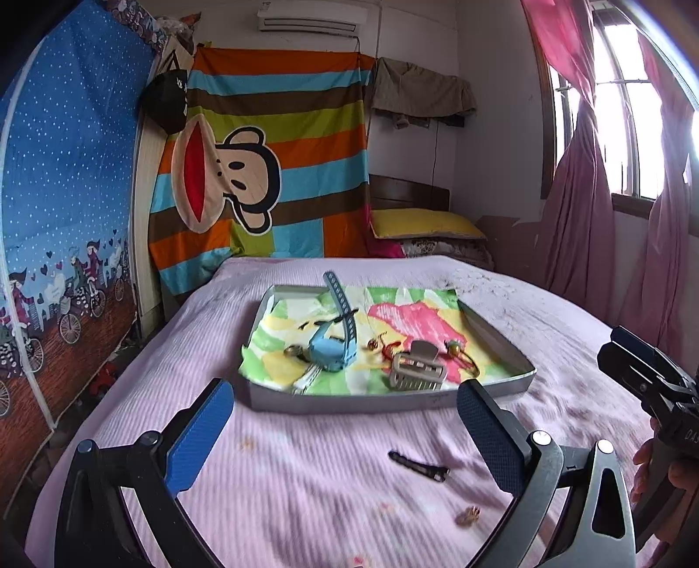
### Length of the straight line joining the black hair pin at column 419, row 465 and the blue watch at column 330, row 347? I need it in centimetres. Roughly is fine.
Somewhere around 17 centimeters.

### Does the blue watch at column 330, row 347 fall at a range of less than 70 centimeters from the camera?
Yes

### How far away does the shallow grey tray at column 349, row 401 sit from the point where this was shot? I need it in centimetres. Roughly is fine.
23 centimeters or so.

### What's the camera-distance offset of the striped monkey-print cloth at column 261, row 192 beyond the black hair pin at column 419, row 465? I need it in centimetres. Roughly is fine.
Around 121 centimeters, I think.

